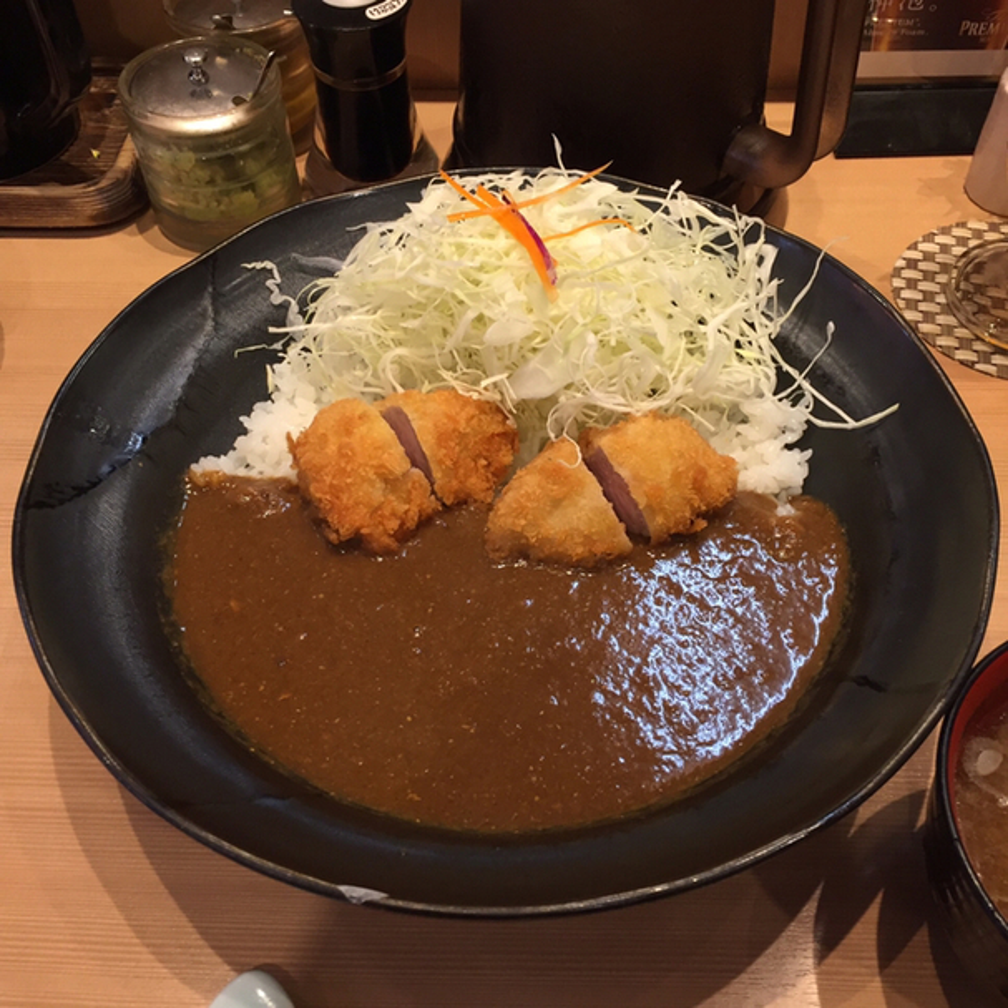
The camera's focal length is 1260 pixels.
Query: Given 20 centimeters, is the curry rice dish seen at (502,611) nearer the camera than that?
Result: No.
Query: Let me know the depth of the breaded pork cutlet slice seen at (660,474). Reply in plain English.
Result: The breaded pork cutlet slice seen at (660,474) appears at a camera distance of 40.3 centimeters.
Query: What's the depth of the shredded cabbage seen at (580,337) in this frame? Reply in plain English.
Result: The distance between the lens and the shredded cabbage seen at (580,337) is 42.2 centimeters.
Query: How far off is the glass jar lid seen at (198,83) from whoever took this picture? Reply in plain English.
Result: The distance from the camera to the glass jar lid seen at (198,83) comes out to 46.3 centimeters.
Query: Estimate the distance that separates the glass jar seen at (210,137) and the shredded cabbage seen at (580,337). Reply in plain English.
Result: The distance from the glass jar seen at (210,137) to the shredded cabbage seen at (580,337) is 15.8 centimeters.
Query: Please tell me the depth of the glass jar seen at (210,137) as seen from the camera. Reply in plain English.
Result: The image puts the glass jar seen at (210,137) at a depth of 45.9 centimeters.
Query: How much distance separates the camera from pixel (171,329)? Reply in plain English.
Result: From the viewpoint of this photo, pixel (171,329) is 42.6 centimeters away.
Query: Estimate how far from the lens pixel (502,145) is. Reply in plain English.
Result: Pixel (502,145) appears at a camera distance of 47.0 centimeters.
